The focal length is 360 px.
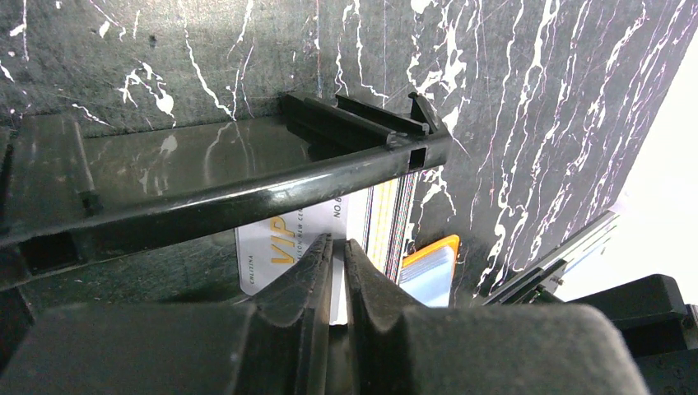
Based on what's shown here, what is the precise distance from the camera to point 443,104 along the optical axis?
226 millimetres

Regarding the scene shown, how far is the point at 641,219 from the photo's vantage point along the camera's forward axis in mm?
616

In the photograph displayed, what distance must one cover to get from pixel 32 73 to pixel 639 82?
56.0 cm

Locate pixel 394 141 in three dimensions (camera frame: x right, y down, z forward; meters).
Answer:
(0.017, -0.019, 0.114)

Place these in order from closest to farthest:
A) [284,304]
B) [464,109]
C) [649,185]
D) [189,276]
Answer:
[284,304]
[189,276]
[464,109]
[649,185]

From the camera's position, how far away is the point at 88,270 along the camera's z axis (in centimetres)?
13.8

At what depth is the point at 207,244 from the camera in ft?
0.542

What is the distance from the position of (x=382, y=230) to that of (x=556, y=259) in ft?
1.607

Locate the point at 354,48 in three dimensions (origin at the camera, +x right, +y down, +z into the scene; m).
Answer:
(0.006, -0.073, 0.170)

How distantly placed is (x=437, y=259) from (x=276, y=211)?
213mm

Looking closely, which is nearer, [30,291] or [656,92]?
[30,291]

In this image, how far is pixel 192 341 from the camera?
3.1 centimetres

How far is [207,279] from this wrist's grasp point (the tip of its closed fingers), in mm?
71

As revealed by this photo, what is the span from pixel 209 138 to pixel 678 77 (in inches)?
26.60

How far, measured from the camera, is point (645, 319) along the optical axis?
0.192 metres

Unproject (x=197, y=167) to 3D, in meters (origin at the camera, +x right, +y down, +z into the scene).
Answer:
(-0.042, -0.010, 0.103)

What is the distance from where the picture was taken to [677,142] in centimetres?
53.7

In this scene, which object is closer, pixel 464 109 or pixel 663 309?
pixel 663 309

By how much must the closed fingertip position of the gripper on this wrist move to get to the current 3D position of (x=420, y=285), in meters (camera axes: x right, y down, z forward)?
(0.062, 0.047, 0.124)

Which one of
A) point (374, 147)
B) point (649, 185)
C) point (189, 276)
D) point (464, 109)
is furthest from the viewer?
point (649, 185)

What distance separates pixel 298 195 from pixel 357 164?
0.020m

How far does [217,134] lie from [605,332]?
0.127 m

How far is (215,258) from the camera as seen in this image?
17.2 centimetres

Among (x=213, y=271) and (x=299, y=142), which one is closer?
(x=299, y=142)

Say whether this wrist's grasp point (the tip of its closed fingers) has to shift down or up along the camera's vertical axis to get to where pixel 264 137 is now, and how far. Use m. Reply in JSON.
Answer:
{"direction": "up", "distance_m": 0.041}

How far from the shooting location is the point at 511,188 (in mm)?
339

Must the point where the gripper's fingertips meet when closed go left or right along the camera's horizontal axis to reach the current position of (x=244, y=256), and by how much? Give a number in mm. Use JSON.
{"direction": "left", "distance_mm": 43}
